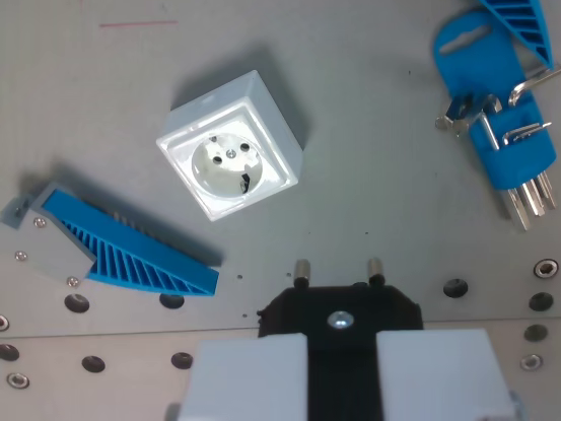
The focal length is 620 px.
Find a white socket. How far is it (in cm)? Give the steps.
Pixel: (228, 142)
Opposite edges: (178, 174), (284, 121)
Size in pixels = sqrt((284 - 178)**2 + (174 - 121)**2) = 119 px
True size ~ 7.1 cm
Depth = focal length * true size / size in pixels = 620 * 7.1 / 119 = 37.0 cm
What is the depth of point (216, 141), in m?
0.359
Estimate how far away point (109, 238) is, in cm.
40.2
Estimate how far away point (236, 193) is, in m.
0.366
